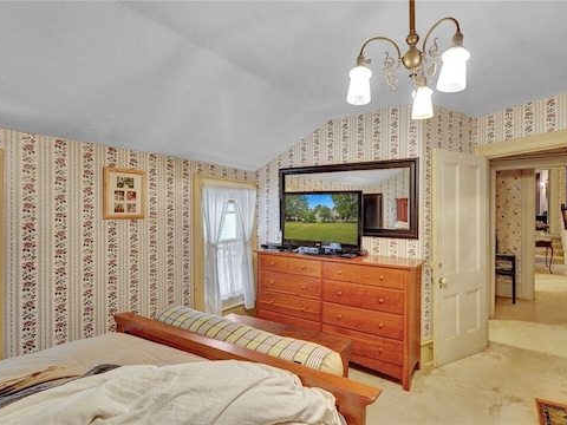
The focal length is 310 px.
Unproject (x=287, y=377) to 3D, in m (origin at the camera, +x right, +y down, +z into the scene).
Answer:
(0.02, 0.60, 1.14)

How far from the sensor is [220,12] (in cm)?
164

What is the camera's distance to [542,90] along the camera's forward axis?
2.32 metres

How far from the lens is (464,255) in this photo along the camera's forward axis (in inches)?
110

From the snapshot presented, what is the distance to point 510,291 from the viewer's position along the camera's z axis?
4.45 metres

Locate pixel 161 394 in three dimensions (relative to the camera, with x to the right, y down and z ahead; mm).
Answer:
(-351, 533, 949)

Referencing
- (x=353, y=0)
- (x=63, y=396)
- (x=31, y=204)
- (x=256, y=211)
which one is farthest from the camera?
(x=256, y=211)

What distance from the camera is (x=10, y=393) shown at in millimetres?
1240

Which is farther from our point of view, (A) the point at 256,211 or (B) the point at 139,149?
(A) the point at 256,211

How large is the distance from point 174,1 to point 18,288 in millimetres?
2085

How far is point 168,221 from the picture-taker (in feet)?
10.2

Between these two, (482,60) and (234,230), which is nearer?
(482,60)

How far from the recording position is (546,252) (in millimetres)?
7054

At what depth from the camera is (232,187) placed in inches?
145

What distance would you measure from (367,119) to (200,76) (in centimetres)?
164

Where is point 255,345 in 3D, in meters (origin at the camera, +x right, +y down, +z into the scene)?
(-0.13, 0.69, 1.63)

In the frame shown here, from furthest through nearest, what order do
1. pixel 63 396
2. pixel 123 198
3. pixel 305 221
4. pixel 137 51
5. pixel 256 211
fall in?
pixel 256 211
pixel 305 221
pixel 123 198
pixel 137 51
pixel 63 396

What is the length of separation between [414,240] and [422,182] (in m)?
0.53

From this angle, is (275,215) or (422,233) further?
(275,215)

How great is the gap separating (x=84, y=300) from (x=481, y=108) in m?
3.75

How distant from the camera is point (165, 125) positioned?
2660mm

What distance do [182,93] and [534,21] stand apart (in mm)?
2234

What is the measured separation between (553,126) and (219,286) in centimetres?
352
